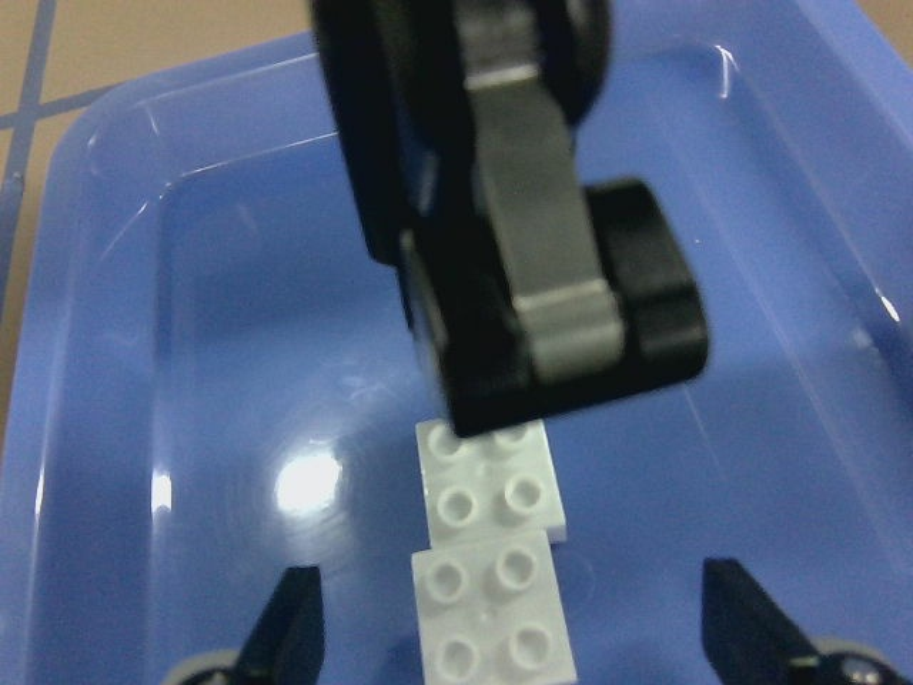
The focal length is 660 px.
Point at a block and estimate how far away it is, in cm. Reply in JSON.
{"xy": [492, 628], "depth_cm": 14.3}
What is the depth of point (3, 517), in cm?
16.2
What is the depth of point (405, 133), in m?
0.069
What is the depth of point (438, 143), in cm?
6.6
